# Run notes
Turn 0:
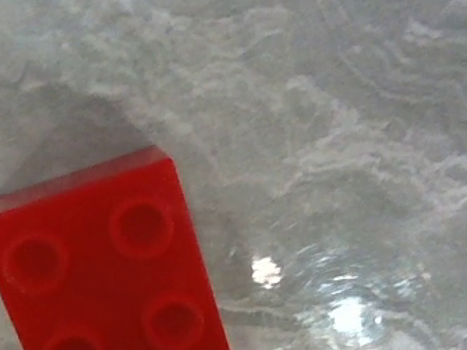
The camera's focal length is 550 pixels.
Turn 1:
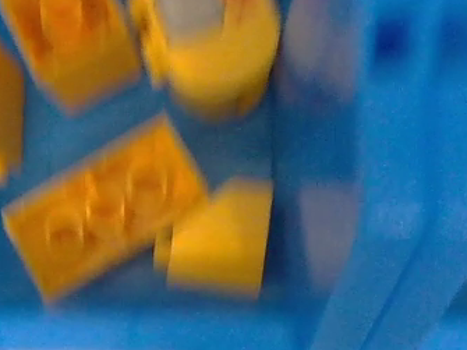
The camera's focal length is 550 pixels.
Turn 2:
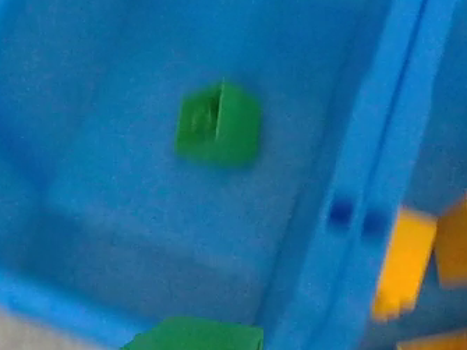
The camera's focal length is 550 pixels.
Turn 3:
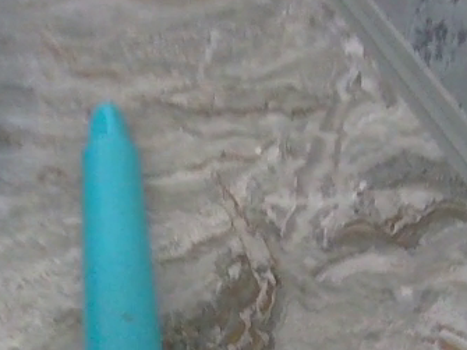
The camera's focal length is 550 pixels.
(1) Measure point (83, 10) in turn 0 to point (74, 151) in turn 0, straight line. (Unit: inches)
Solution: Straight-line distance, point (83, 10) in turn 0 to point (74, 151) in turn 0: 0.9 inches.
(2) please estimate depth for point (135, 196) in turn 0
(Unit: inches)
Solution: The camera is separated from point (135, 196) in turn 0 by 3.1 inches.
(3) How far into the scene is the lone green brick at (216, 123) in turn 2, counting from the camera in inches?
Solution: The camera's distance to the lone green brick at (216, 123) in turn 2 comes out to 10.9 inches.
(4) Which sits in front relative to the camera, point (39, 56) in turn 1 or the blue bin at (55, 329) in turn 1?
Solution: Of point (39, 56) in turn 1 and the blue bin at (55, 329) in turn 1, the one in front from the camera's view is the blue bin at (55, 329) in turn 1.
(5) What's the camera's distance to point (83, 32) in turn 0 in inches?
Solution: Seen from the camera, point (83, 32) in turn 0 lies at a depth of 3.6 inches.
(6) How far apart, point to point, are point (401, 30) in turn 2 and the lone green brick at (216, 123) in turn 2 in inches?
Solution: The real-world distance between point (401, 30) in turn 2 and the lone green brick at (216, 123) in turn 2 is approximately 4.2 inches.
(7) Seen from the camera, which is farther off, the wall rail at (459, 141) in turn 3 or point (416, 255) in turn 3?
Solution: Comparing point (416, 255) in turn 3 and the wall rail at (459, 141) in turn 3, the more distant object is the wall rail at (459, 141) in turn 3.
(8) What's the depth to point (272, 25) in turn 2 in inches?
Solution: The camera's distance to point (272, 25) in turn 2 comes out to 12.6 inches.
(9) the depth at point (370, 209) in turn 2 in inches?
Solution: Relative to the camera, point (370, 209) in turn 2 sits at a depth of 6.8 inches.
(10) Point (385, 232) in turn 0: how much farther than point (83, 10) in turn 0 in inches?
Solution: The extra depth of point (385, 232) in turn 0 over point (83, 10) in turn 0 is 0.8 inches.
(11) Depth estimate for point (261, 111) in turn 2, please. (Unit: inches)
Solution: The camera sees point (261, 111) in turn 2 at a depth of 11.9 inches.
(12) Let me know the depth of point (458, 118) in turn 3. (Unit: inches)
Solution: Along the camera's viewing axis, point (458, 118) in turn 3 is 16.8 inches out.
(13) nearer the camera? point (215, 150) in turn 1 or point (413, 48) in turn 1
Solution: Comparing point (215, 150) in turn 1 with point (413, 48) in turn 1, the nearer to the camera is point (413, 48) in turn 1.
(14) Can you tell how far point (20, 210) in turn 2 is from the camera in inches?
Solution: The estimated depth of point (20, 210) in turn 2 from the camera is 9.9 inches.
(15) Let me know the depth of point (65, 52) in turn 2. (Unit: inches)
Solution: Judging by eye, point (65, 52) in turn 2 is 10.1 inches from the camera.
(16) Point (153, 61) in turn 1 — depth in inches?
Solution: The camera sees point (153, 61) in turn 1 at a depth of 7.2 inches.
